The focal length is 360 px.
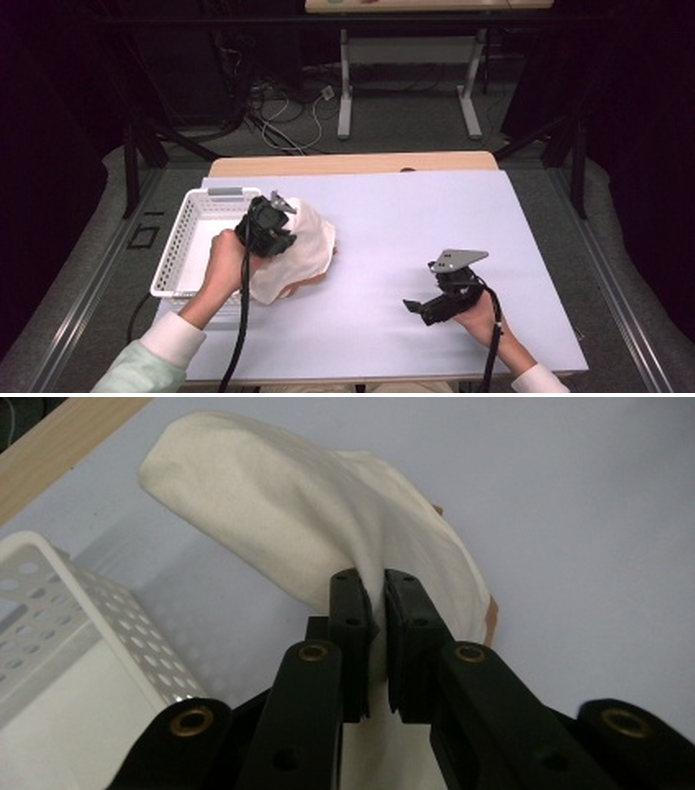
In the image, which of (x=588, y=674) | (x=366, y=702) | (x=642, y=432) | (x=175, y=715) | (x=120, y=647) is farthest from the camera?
(x=642, y=432)

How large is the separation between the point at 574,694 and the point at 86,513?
0.365 metres

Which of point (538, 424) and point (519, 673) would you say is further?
point (538, 424)

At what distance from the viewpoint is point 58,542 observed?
274 mm

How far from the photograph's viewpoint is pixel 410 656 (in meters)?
0.079

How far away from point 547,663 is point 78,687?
0.304 metres

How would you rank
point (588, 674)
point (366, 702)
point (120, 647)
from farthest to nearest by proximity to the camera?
point (588, 674)
point (120, 647)
point (366, 702)

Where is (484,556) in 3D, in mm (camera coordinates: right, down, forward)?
(88, -24, 228)

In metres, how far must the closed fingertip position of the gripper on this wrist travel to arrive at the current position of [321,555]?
0.024

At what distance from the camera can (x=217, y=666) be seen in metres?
0.232

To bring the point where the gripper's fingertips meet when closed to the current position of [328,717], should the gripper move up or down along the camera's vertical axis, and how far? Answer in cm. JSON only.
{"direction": "down", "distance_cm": 1.8}

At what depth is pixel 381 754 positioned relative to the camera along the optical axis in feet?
0.305

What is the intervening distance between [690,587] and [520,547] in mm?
97

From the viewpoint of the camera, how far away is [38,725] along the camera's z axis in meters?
0.238

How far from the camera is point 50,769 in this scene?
229mm

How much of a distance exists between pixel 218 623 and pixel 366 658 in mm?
185

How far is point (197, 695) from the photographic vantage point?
0.677 feet

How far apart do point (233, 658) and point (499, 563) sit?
7.16 inches

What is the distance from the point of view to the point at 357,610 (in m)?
0.086

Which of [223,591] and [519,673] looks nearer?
[519,673]

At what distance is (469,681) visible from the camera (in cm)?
6.4

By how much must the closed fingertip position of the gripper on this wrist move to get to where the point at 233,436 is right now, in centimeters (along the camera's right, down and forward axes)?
(-4.6, -5.2, 0.2)

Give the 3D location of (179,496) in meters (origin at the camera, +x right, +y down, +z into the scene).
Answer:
(-0.055, -0.032, 0.116)

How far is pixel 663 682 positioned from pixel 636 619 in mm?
37

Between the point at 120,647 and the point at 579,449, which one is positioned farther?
the point at 579,449

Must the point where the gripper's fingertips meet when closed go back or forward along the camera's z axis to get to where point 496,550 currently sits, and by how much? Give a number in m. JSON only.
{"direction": "forward", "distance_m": 0.116}

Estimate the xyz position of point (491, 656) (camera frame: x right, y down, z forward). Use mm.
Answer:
(29, 13, 72)
